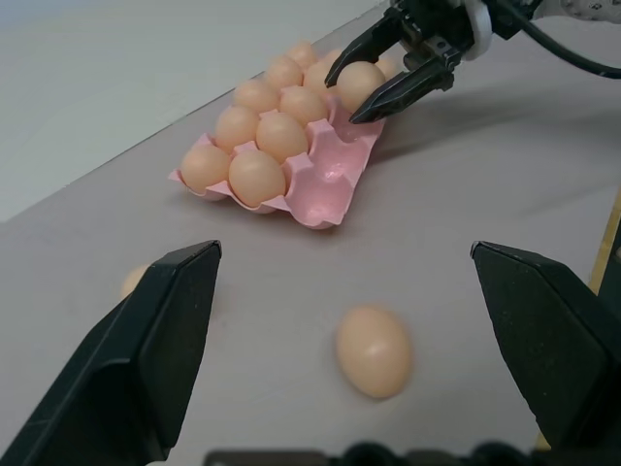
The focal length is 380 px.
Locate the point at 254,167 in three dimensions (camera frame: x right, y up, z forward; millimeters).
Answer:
(-39, 48, 263)

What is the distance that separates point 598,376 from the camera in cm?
6.0

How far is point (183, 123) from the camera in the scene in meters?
0.378

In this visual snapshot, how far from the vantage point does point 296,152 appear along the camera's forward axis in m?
0.289

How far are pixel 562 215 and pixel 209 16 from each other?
55.3 cm

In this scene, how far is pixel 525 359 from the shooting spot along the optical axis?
0.079 m

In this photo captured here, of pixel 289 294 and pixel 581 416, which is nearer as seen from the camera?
pixel 581 416

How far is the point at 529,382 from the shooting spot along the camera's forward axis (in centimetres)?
7.7

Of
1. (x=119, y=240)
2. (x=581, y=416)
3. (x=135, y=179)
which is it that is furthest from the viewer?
(x=135, y=179)

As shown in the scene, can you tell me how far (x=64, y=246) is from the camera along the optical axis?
0.276 m

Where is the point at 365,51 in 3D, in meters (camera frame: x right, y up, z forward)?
(0.045, 0.155, 0.317)

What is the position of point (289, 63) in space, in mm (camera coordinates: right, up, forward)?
(-20, 165, 359)

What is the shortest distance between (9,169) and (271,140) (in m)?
0.249

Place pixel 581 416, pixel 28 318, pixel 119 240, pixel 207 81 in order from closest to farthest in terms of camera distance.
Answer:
pixel 581 416 < pixel 28 318 < pixel 119 240 < pixel 207 81

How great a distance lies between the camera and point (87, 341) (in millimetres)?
62

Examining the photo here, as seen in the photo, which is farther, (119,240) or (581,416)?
(119,240)

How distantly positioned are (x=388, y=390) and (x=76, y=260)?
0.227 m

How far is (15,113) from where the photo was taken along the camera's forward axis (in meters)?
0.401

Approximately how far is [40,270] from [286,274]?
0.569 feet

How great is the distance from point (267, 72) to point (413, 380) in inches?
11.78

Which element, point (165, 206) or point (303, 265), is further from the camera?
point (165, 206)

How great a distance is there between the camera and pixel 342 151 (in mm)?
308

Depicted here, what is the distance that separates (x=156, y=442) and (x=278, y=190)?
21.4cm
